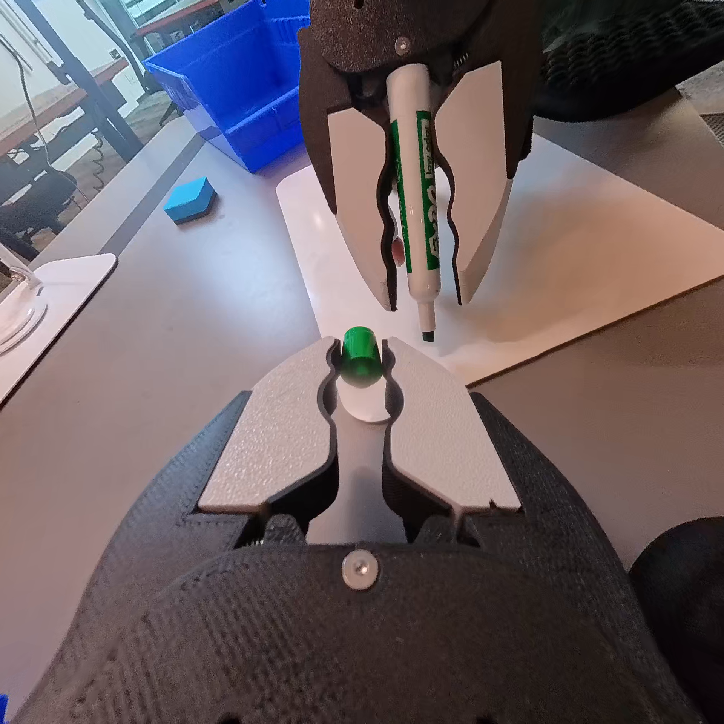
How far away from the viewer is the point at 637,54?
247 mm

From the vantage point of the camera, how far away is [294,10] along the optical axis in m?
0.43

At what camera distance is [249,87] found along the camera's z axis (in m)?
0.52

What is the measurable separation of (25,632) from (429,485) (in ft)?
0.80

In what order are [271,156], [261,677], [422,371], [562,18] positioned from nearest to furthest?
[261,677]
[422,371]
[562,18]
[271,156]

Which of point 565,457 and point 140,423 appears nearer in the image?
point 565,457

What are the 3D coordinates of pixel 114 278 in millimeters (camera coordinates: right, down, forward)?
(-279, -94, 342)

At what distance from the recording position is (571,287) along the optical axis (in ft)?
0.58

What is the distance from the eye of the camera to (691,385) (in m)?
0.14

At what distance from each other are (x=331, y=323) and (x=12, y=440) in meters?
0.28

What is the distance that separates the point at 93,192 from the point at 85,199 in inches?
12.15

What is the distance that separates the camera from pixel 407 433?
8.1 centimetres

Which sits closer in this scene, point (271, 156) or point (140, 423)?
point (140, 423)

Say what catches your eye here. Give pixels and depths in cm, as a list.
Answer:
- blue eraser block (190, 200): 34.9 cm
- whiteboard (548, 235): 20.1 cm
- green marker cap (359, 362): 12.3 cm
- blue bin (235, 86): 51.3 cm

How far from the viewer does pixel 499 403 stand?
0.15 metres

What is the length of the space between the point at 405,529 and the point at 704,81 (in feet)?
7.41

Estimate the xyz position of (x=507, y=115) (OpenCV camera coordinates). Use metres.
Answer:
(0.057, -0.096, 0.119)

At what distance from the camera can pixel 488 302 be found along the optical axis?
0.613 ft
